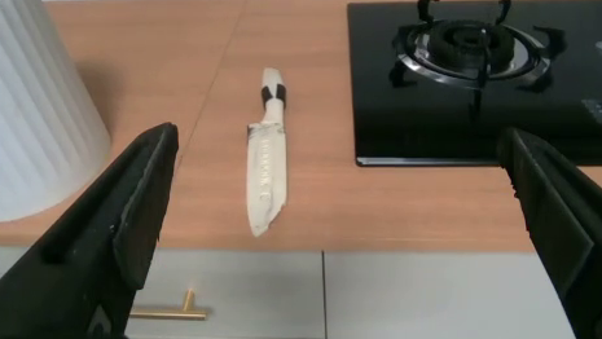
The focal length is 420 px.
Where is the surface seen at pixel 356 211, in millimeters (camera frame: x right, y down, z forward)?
(50, 37, 379)

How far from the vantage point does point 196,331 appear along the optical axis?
1.708 feet

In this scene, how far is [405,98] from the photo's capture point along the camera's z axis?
1.588 ft

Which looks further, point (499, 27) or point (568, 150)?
point (499, 27)

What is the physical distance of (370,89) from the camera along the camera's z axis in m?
0.498

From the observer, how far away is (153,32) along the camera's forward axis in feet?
2.132

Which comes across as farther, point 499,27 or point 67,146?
point 499,27

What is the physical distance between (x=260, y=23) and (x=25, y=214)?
41.6 centimetres

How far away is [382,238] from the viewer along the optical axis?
1.180 feet

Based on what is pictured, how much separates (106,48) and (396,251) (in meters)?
0.519

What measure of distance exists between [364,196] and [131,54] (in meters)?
0.418

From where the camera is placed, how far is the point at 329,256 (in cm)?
36.3

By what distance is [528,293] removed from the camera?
40.4cm

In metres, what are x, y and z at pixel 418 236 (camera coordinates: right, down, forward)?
(0.100, 0.056, 0.360)

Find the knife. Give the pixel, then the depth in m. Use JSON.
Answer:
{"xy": [267, 155], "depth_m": 0.422}

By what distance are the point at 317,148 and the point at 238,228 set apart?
0.121m

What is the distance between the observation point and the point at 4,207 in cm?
38.5
